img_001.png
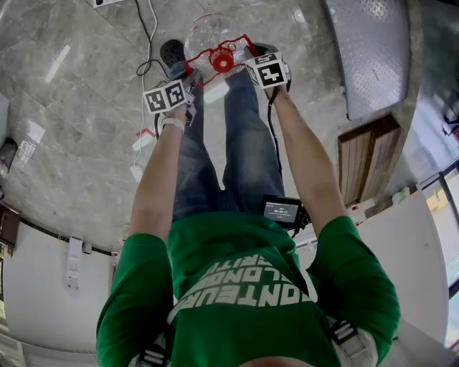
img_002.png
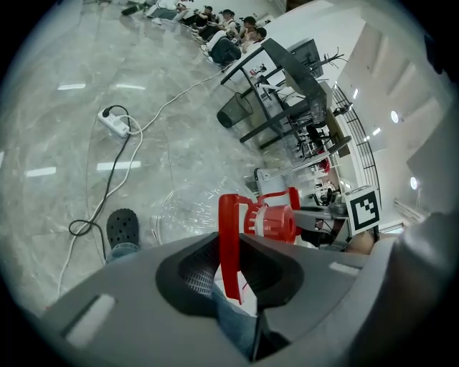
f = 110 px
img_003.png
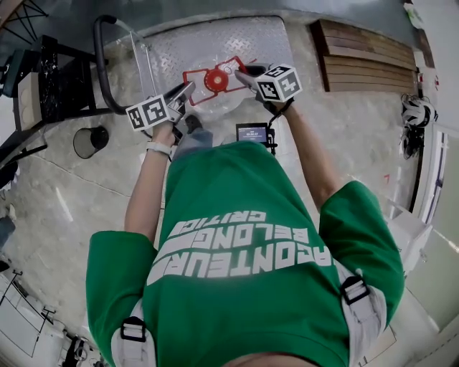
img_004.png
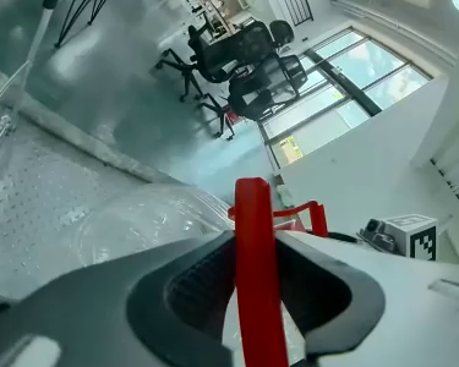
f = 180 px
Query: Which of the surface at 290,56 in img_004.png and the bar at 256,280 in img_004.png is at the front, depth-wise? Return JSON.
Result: {"value": "bar at 256,280 in img_004.png"}
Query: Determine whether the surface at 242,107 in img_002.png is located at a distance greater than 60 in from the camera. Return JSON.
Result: {"value": false}
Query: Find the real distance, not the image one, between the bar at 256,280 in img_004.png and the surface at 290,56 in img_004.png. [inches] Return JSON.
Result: {"value_in": 69.8}
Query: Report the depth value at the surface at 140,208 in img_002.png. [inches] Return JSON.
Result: {"value_in": 15.6}
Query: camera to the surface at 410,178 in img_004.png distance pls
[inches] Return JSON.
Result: {"value_in": 87.3}
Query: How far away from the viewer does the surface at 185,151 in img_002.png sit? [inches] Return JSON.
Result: {"value_in": 24.6}
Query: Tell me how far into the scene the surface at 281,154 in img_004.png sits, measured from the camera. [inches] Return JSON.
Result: {"value_in": 162.6}
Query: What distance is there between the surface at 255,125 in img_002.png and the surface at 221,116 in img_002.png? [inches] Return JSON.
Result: {"value_in": 28.6}
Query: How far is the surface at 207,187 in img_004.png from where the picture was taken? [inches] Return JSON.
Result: {"value_in": 56.7}
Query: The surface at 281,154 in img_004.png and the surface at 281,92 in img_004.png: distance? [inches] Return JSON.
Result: {"value_in": 105.8}
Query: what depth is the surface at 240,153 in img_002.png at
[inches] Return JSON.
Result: {"value_in": 40.9}
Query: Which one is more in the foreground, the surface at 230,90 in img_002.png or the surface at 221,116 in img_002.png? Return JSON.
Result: {"value": "surface at 221,116 in img_002.png"}
